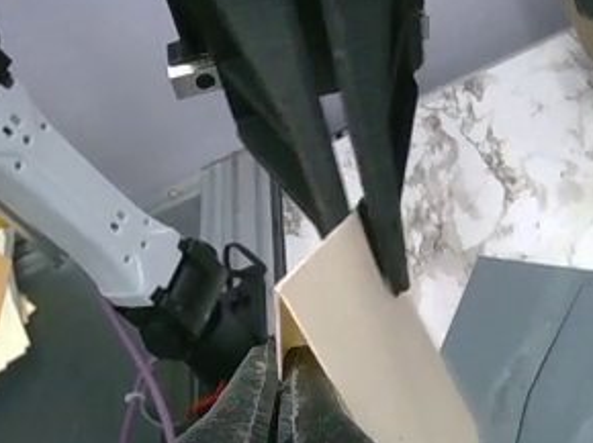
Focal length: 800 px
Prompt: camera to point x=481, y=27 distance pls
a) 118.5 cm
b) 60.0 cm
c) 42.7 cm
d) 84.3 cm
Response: d

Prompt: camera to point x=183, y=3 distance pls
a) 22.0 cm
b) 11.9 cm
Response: a

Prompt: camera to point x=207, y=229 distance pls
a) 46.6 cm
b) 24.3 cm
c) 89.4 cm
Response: c

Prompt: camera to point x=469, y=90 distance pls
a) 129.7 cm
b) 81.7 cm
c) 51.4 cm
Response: b

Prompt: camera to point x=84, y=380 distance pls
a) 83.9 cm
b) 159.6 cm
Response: a

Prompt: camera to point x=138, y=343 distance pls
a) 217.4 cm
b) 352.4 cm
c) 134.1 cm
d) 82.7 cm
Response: d

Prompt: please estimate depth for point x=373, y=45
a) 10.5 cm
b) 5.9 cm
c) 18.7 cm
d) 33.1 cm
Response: c

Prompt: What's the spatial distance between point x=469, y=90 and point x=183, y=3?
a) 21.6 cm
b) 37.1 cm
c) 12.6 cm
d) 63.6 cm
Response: d

